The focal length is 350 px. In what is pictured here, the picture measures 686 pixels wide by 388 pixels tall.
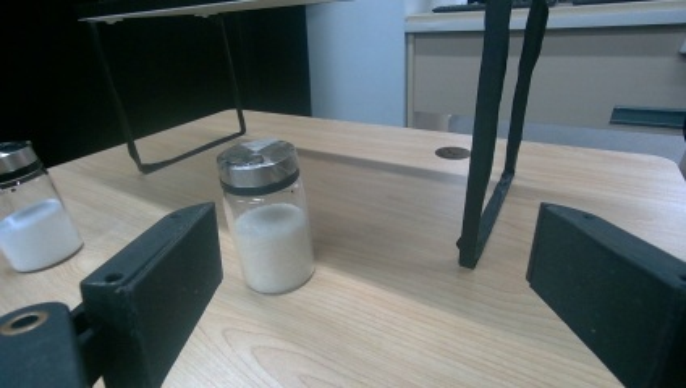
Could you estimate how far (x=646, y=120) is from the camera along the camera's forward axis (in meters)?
1.317

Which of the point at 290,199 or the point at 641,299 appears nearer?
the point at 641,299

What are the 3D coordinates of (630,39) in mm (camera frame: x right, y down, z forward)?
(1021, -548, 1240)

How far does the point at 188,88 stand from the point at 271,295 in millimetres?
1167

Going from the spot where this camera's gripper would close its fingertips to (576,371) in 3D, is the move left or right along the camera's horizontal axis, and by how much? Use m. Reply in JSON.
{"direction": "right", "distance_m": 0.143}

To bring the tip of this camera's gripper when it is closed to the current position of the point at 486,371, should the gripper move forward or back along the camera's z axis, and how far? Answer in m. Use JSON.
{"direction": "forward", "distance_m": 0.112}

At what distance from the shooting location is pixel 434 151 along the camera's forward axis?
579 millimetres

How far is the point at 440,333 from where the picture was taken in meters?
0.249

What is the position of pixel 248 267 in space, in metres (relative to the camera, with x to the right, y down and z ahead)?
(-0.078, 0.061, 0.291)

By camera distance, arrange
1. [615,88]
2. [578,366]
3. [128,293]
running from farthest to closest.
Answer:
[615,88]
[578,366]
[128,293]

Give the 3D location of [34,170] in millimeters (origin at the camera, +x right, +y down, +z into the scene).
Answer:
(-302, -23, 342)

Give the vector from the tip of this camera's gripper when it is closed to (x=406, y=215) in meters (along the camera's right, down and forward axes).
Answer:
(0.063, 0.018, 0.283)

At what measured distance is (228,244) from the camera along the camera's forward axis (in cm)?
36.4

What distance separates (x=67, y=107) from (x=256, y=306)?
3.437ft

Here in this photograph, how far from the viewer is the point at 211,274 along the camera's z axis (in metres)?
0.091

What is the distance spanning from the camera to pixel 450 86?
5.439 feet

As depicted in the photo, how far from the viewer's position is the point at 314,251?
0.343m

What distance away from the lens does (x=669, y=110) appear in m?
1.271

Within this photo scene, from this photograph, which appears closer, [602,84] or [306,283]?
[306,283]

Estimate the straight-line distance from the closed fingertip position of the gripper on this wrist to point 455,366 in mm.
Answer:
168

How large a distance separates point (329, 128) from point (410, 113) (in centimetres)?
118.4

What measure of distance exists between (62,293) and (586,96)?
1.692m

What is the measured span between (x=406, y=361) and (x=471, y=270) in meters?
0.114

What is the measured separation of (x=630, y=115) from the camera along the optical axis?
133.6 cm

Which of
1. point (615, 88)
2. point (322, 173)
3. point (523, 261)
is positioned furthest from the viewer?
point (615, 88)

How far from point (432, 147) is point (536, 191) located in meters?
0.185

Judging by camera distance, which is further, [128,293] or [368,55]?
[368,55]
